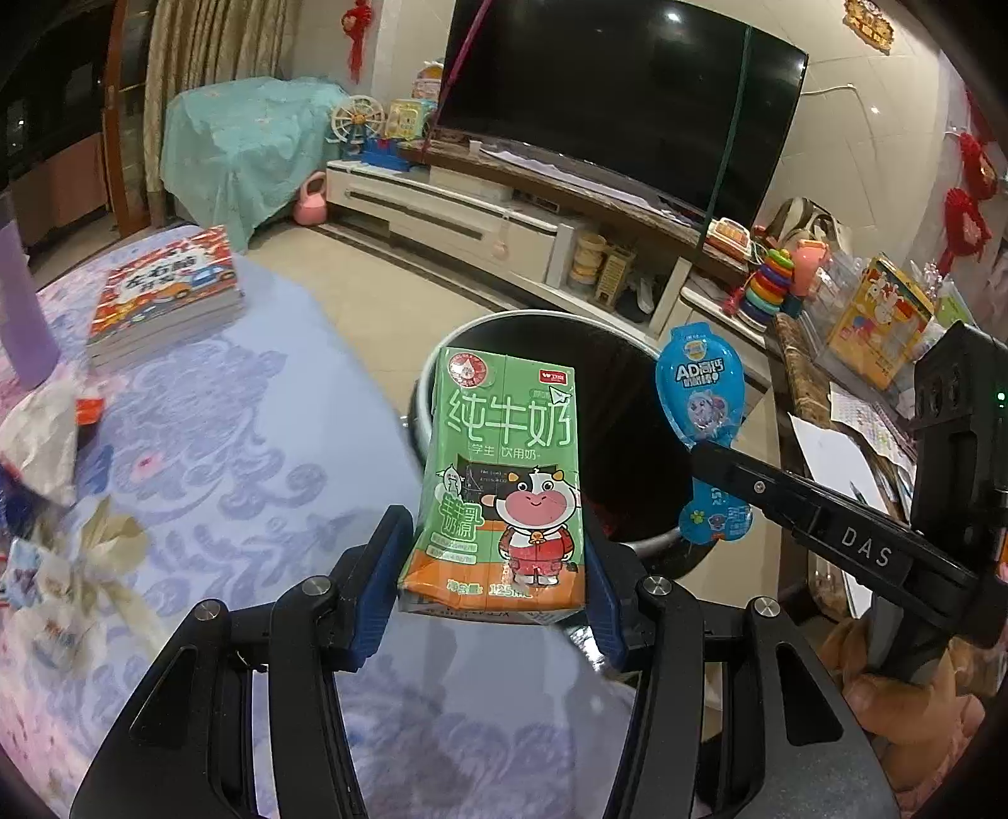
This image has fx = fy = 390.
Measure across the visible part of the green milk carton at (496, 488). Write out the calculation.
Actual size ~ 4.2 cm
Endpoints: (424, 477), (580, 502)
Size in pixels = sqrt((580 - 424)**2 + (502 - 477)**2) = 158 px
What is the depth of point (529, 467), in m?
0.105
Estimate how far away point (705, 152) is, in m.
0.789
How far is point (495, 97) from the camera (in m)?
1.020
